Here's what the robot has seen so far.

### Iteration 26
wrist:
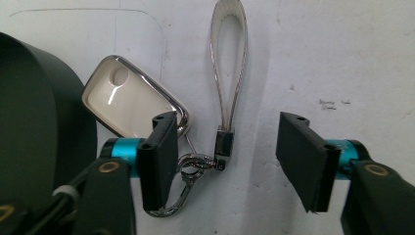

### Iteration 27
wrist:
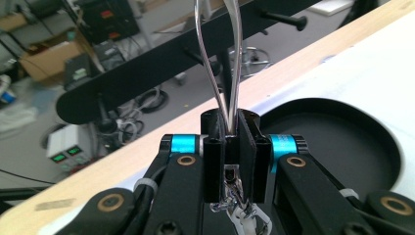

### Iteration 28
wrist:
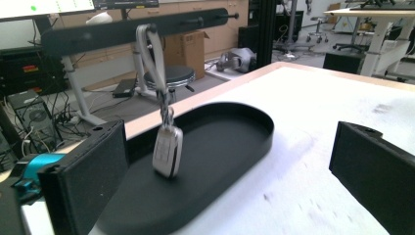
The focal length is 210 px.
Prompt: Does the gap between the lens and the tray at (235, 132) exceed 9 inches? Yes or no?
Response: yes

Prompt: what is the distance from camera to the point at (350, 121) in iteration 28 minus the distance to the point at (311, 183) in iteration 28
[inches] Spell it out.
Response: five inches

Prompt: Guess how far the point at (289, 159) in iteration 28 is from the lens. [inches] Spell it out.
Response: twelve inches

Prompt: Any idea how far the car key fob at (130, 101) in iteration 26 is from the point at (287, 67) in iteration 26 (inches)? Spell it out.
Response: four inches

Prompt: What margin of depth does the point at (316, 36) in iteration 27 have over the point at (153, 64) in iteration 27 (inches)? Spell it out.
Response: sixty inches

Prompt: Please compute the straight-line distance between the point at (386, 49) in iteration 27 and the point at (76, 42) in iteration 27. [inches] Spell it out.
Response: ninety-one inches

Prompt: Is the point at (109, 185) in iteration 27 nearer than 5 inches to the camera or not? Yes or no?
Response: no

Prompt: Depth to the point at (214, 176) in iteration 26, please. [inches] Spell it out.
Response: five inches

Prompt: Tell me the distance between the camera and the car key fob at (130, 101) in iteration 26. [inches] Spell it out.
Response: five inches

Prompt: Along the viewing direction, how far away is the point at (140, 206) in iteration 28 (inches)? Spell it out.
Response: ten inches

